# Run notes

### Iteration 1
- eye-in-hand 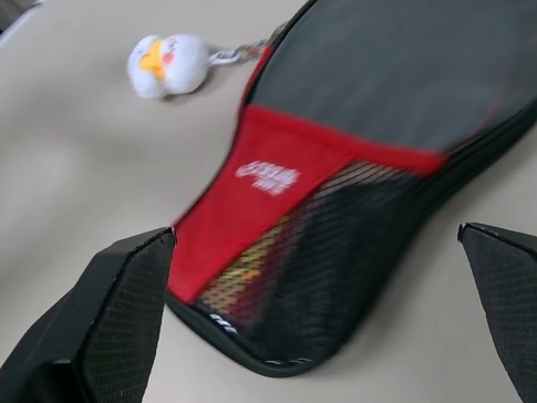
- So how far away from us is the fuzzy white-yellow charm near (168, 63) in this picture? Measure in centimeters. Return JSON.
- {"value_cm": 32.2}
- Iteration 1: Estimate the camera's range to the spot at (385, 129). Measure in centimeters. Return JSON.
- {"value_cm": 21.9}

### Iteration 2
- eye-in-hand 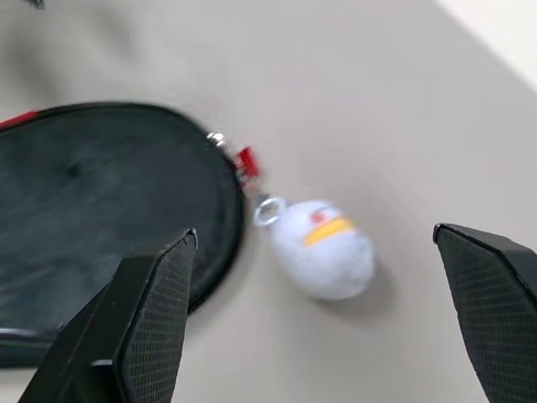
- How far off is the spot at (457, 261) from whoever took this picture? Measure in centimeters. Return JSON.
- {"value_cm": 9.6}
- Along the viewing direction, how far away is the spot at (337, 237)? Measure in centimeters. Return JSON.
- {"value_cm": 20.0}
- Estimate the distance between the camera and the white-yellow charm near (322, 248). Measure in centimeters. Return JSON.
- {"value_cm": 19.9}
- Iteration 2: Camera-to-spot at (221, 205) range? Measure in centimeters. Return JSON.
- {"value_cm": 24.4}
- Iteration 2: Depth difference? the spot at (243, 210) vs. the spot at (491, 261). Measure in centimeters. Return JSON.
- {"value_cm": 16.7}
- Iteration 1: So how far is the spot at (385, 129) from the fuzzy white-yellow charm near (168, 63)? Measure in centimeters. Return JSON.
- {"value_cm": 18.0}
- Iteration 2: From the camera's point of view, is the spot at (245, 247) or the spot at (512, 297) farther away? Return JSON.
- {"value": "spot at (245, 247)"}
